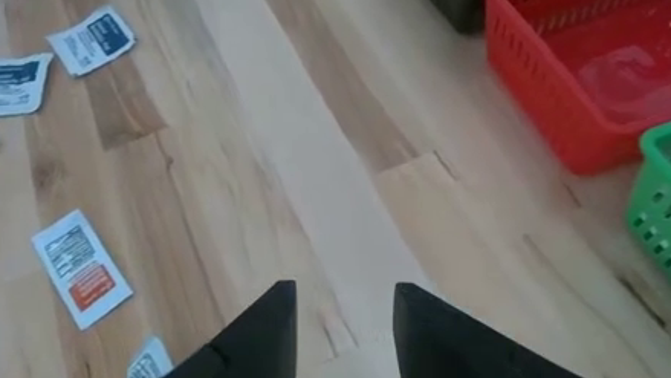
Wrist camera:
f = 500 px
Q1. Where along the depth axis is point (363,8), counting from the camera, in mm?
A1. 333 millimetres

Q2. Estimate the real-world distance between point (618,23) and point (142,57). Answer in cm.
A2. 29.3 centimetres

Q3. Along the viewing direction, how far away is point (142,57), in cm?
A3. 32.2 centimetres

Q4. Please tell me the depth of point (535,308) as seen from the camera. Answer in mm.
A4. 228 millimetres

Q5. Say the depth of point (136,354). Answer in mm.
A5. 222 millimetres

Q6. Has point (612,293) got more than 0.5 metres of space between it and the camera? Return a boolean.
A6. false

